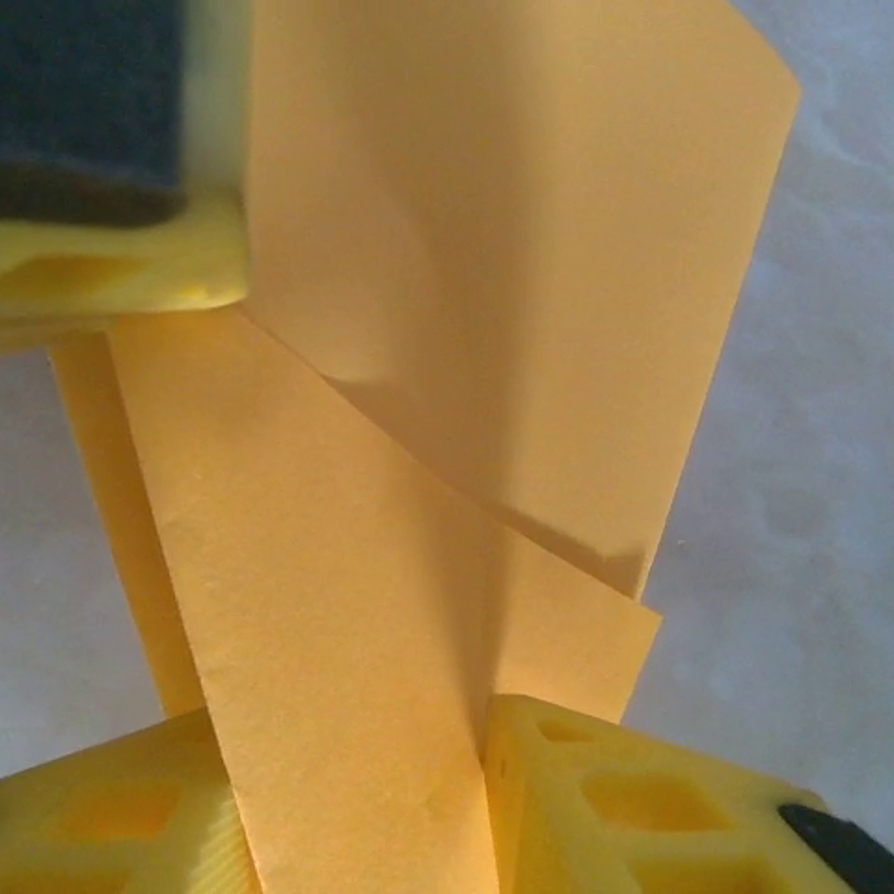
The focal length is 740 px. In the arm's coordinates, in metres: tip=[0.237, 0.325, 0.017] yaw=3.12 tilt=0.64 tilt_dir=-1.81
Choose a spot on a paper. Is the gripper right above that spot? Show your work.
Paper: pixel (505, 194)
Spot straight below the gripper: (385, 731)
Error right in the picture ≈ 0.020 m
Error up in the picture ≈ 0.078 m
Picture right, in the arm's axes = (cos(yaw), sin(yaw)) = (cos(3.12), sin(3.12)) = (-1.000, 0.022)
Picture up, in the arm's axes = (-sin(yaw), cos(yaw)) = (-0.022, -1.000)
Move = error right · picture right + error up · picture up = 0.020 · (-1.000, 0.022) + 0.078 · (-0.022, -1.000) = (-0.022, -0.078) m
New position = tip + move = (0.237, 0.325) + (-0.022, -0.078) = (0.215, 0.247) m
Length of the move = √((-0.022)² + (-0.078)²) = 0.081 m
Lined up (within 0.02 m)? 0.081 ≥ 0.02, so no
